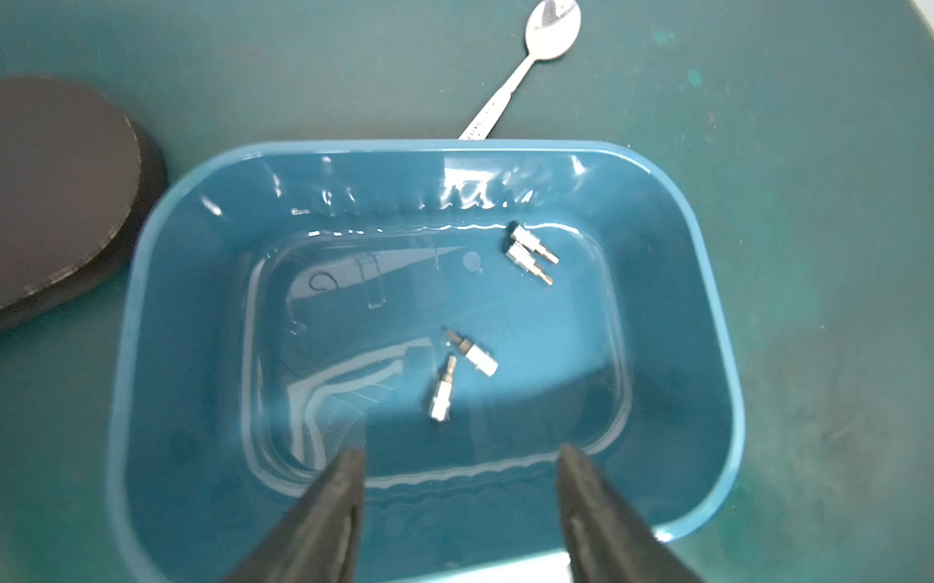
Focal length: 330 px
1. Which direction, right or left, would you tug the shallow blue plastic box @ [316, 251] to get it farther from the middle of the image?
left
2. Which image direction, left or right, takes a centred tool away from the shallow blue plastic box @ [316, 251]?
right
